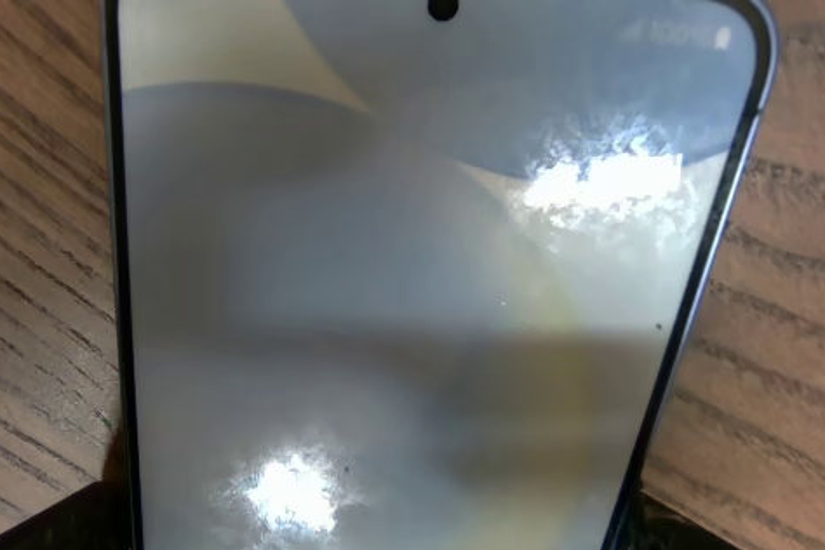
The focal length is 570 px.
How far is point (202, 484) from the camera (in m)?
0.09
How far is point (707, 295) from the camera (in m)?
0.08
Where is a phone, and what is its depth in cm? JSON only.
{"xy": [425, 176], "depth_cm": 7.3}
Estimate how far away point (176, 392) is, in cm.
8.5
